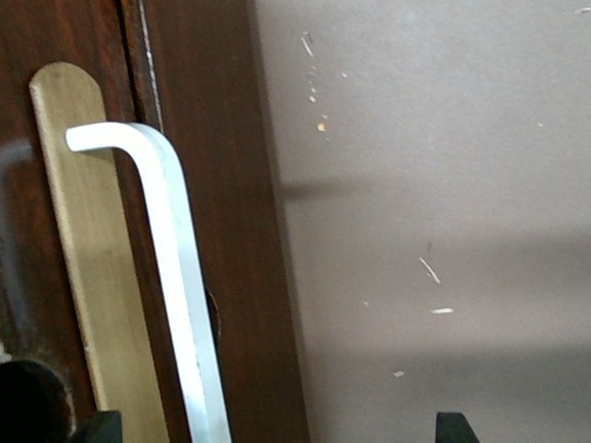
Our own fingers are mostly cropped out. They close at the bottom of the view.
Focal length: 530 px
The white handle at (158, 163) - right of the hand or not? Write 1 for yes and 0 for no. 0
